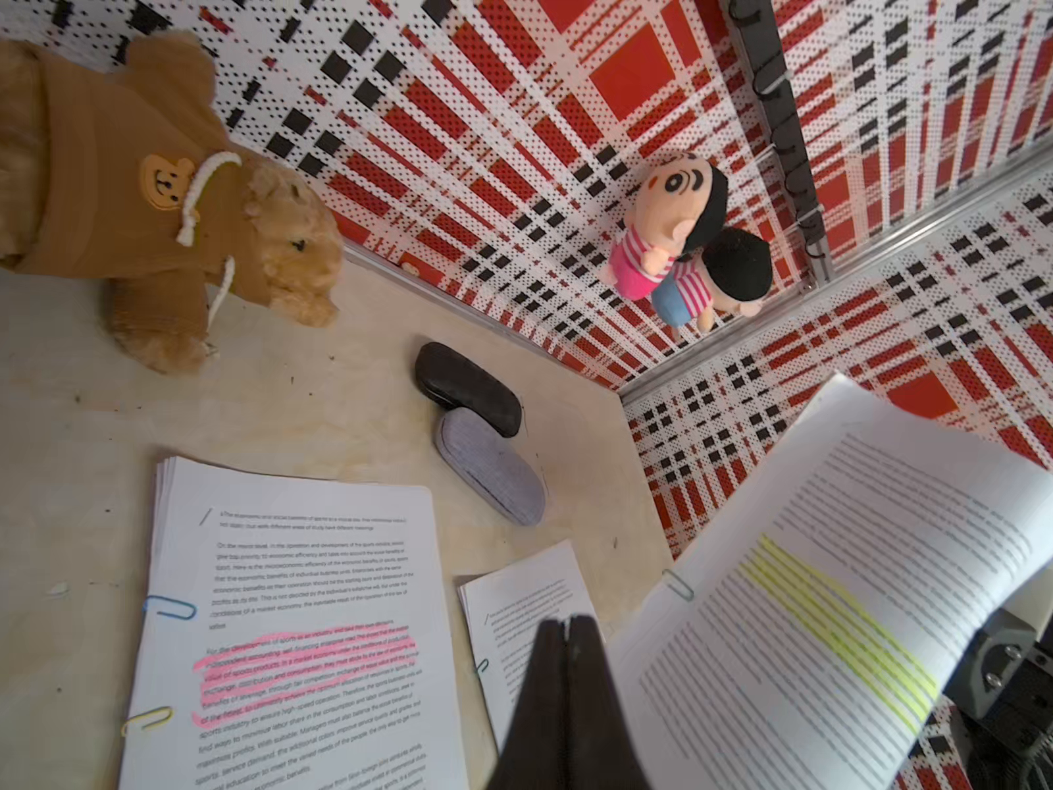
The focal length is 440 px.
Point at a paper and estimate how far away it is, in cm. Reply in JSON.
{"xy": [304, 679], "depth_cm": 29.1}
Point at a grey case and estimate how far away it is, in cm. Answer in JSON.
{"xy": [480, 453], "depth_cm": 47.4}
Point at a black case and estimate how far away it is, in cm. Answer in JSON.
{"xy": [453, 382], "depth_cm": 49.6}
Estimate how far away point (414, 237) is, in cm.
58.1
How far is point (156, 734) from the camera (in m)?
0.23
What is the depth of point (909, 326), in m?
0.77
